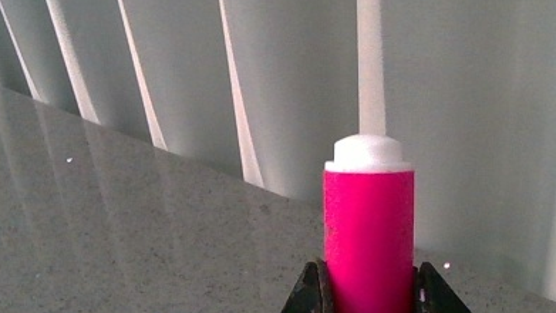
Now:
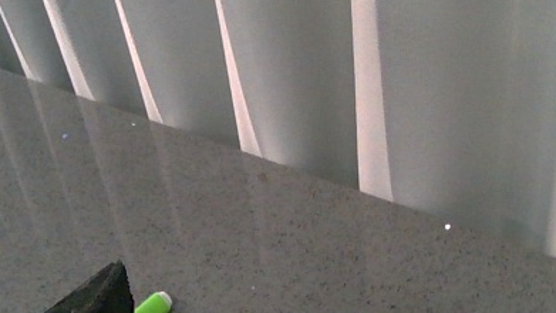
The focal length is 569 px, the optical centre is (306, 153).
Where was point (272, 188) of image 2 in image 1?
[274, 219]
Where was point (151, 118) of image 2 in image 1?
[155, 144]
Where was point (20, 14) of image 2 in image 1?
[29, 38]
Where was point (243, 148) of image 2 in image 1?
[246, 178]
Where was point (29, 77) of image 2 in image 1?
[35, 98]
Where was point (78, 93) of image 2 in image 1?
[84, 116]
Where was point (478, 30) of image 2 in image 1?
[480, 74]
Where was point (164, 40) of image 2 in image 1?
[171, 70]
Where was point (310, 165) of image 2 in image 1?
[312, 197]
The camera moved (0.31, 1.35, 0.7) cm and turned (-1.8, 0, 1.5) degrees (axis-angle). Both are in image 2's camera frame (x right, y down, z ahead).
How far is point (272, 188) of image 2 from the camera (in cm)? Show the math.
Same point in image 1: (274, 219)
Lens distortion: small
Without the rotation = (274, 219) rotated by (1.8, 0, -1.5) degrees = (276, 202)
Shift in y = 202 − 188 = 14 px
Pixels from centre = 202 − 153 = 49 px
Depth = (focal length × move down − pixels from centre × move ahead) ÷ shift = (569 × 1.35 − 49 × 0.7) ÷ 14 = (768.15 − 34.3) ÷ 14 = 733.85 ÷ 14 = 52.4 cm
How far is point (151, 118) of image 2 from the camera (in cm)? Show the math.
Same point in image 1: (155, 144)
Lens distortion: small
Without the rotation = (155, 144) rotated by (1.8, 0, -1.5) degrees = (154, 130)
Shift in y = 130 − 118 = 12 px
Pixels from centre = 130 − 153 = -23 px
Depth = (focal length × move down − pixels from centre × move ahead) ÷ shift = (569 × 1.35 − (-23) × 0.7) ÷ 12 = (768.15 − (-16.1)) ÷ 12 = 784.25 ÷ 12 = 65.4 cm
